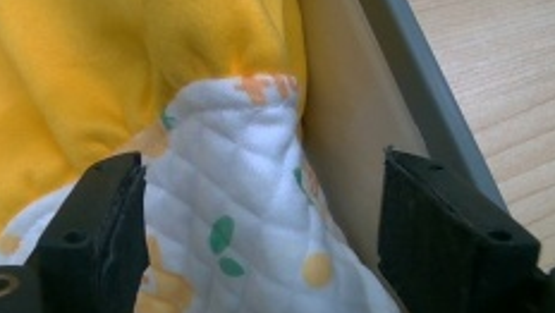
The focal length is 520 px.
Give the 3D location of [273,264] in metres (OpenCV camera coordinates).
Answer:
(-0.001, 0.022, 0.104)

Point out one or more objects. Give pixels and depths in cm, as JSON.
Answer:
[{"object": "bright yellow cloth", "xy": [99, 29], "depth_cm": 13.0}, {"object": "white quilted cloth", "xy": [242, 271], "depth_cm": 11.0}]

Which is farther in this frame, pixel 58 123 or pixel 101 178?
pixel 58 123

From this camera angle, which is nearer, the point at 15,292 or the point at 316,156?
the point at 15,292

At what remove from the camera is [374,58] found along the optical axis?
12.8cm

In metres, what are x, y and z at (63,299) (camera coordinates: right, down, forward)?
(-0.029, 0.019, 0.066)

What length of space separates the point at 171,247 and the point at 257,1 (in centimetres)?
6.5

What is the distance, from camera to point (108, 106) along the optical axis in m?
0.137

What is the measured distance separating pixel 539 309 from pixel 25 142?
0.132 meters

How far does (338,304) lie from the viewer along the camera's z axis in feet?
0.350

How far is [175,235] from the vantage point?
0.419 ft

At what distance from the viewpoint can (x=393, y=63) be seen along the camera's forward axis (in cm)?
12.3

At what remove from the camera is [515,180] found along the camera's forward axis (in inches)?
8.29

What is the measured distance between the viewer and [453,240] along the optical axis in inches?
3.15

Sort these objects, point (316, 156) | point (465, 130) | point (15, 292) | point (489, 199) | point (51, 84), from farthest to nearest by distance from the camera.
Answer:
point (316, 156) > point (51, 84) > point (465, 130) > point (489, 199) > point (15, 292)

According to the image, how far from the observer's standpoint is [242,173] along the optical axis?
0.105 metres

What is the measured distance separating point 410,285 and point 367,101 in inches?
2.08

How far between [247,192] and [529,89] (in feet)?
0.529
